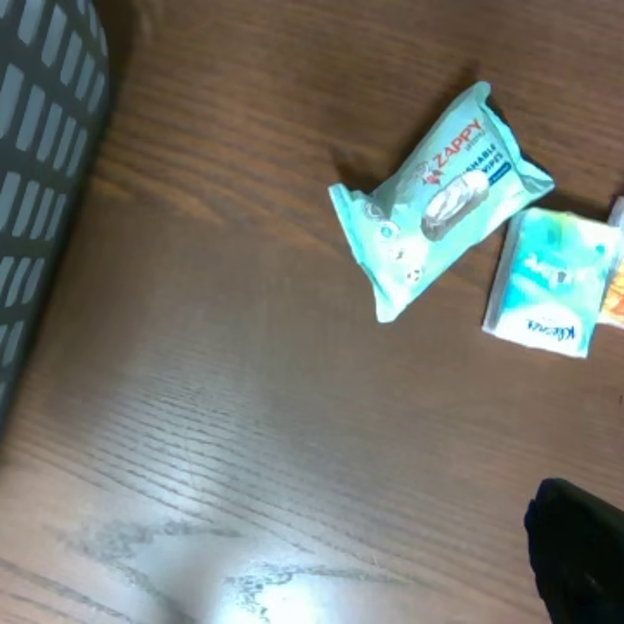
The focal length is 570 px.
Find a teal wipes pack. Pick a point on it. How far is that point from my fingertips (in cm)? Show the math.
Where the fingertips would meet: at (247, 512), depth ~ 9.5 cm
Teal wipes pack: at (465, 182), depth ~ 29.6 cm
Forward = object depth - fingertip depth = 29.6 - 9.5 = 20.1 cm
Right of the fingertips ~ 11.3 cm
Down from the fingertips ~ -10.3 cm
Distance = sqrt(forward**2 + right**2 + down**2) = sqrt(20.1**2 + 11.3**2 + (-10.3)**2) = 25.3 cm
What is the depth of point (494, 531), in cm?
33.9
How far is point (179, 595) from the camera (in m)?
0.355
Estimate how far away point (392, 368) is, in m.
0.340
